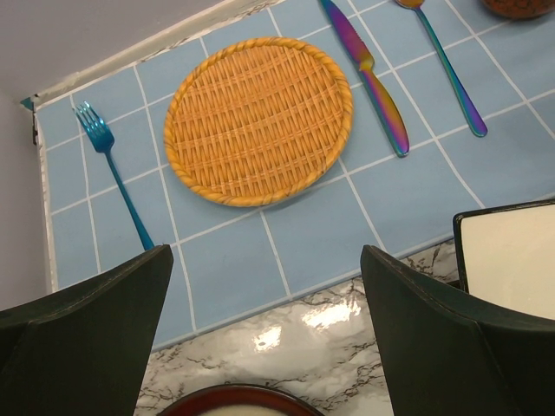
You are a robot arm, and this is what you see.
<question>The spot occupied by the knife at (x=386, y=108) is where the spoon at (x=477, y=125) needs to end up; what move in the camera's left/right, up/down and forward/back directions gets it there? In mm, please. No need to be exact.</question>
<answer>Left 72 mm, up 19 mm and forward 19 mm.</answer>
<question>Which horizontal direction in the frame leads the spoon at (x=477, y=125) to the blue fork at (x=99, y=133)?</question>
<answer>Left.</answer>
